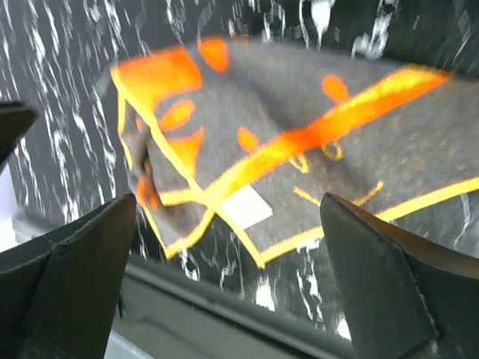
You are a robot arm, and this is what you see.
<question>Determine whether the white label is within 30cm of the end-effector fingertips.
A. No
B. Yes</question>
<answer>B. Yes</answer>
